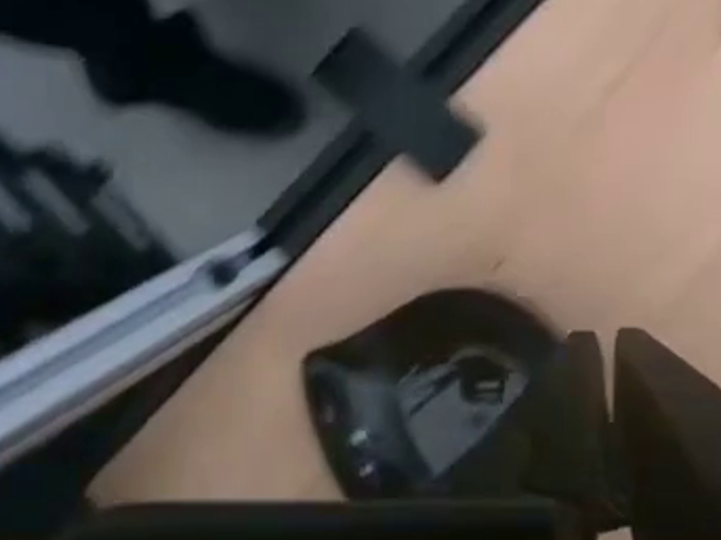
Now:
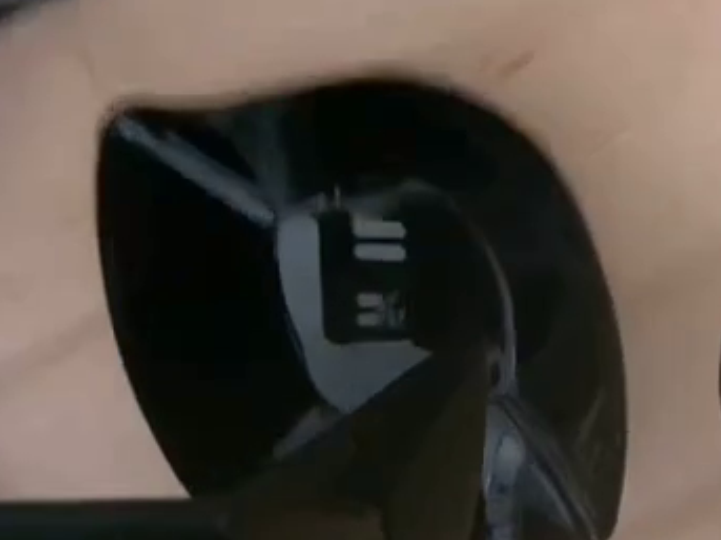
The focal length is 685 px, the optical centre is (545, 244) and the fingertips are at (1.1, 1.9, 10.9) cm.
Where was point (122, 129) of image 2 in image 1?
[312, 363]
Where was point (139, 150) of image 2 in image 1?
[324, 374]
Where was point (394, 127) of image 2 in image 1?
[442, 319]
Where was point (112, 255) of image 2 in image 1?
[324, 435]
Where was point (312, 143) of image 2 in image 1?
[399, 344]
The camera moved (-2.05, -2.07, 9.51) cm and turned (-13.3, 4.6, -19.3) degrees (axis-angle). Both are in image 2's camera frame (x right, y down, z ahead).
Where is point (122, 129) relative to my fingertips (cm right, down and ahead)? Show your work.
Match in image 1: (312, 363)
Lens distortion: small
Without the rotation = (312, 363) rotated by (13.3, -4.6, 19.3) degrees = (249, 111)
Shift in x = 249 - 122 = 127 px
Pixels from centre = 249 - 545 = -296 px
Depth = (focal length × move right - pixels from centre × move ahead) / shift = (685 × (-2.05) - (-296) × 9.51) / 127 = (-1404.25 - (-2814.96)) / 127 = 1410.71 / 127 = 11.1 cm
Right of the camera = (x - centre x) × depth / focal length = (122 - 545) × 11.1 / 685 = -6.9 cm
Down from the camera = (y - centre y) × depth / focal length = (129 - 244) × 11.1 / 685 = -1.9 cm
Offset = (right, down, depth) - fingertips = (-6.9, -1.9, 11.1) - (1.1, 1.9, 10.9) = (-8.0, -3.8, 0.2) cm
Between the fingers? no
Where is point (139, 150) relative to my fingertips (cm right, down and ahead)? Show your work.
Match in image 1: (324, 374)
Lens distortion: small
Without the rotation = (324, 374) rotated by (13.3, -4.6, 19.3) degrees = (259, 126)
Shift in x = 259 - 139 = 120 px
Pixels from centre = 259 - 545 = -286 px
Depth = (focal length × move right - pixels from centre × move ahead) / shift = (685 × (-2.05) - (-286) × 9.51) / 120 = (-1404.25 - (-2719.86)) / 120 = 1315.61 / 120 = 11.0 cm
Right of the camera = (x - centre x) × depth / focal length = (139 - 545) × 11.0 / 685 = -6.5 cm
Down from the camera = (y - centre y) × depth / focal length = (150 - 244) × 11.0 / 685 = -1.5 cm
Offset = (right, down, depth) - fingertips = (-6.5, -1.5, 11.0) - (1.1, 1.9, 10.9) = (-7.6, -3.4, 0.1) cm
Between the fingers? no
